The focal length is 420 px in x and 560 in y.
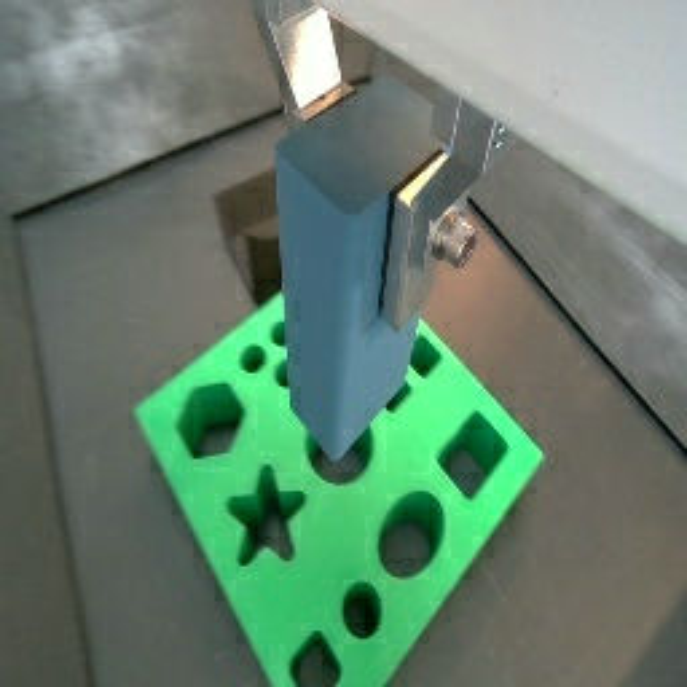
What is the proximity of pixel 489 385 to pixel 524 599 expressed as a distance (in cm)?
14.9

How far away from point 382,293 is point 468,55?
2.93 inches

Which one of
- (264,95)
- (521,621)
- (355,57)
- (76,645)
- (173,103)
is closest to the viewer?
(76,645)

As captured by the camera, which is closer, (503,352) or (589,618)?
(589,618)

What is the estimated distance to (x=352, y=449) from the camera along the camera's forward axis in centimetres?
36.9

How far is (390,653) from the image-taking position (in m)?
0.26

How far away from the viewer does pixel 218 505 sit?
0.30m

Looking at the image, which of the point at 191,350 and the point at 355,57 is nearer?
the point at 191,350

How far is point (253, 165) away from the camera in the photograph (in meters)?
0.55

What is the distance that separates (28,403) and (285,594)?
0.27 meters

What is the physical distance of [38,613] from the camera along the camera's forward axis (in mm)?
287

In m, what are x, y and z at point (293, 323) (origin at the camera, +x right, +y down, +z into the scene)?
(-0.016, -0.007, 0.159)

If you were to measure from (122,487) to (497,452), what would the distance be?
315 mm

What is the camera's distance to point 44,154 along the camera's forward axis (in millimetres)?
489

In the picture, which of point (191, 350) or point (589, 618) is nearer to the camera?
point (589, 618)

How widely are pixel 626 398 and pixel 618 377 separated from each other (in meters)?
0.02

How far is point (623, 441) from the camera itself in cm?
38.9

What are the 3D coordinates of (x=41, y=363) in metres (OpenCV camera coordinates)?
(-0.286, 0.013, 0.405)

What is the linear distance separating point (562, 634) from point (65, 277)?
53.4 cm

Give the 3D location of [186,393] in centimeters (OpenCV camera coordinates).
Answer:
(-12.1, 2.8, 34.0)

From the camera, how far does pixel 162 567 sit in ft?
1.07

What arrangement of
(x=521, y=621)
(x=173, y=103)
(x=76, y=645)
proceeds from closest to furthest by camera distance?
(x=76, y=645) < (x=521, y=621) < (x=173, y=103)

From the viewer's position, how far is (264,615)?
0.887 feet
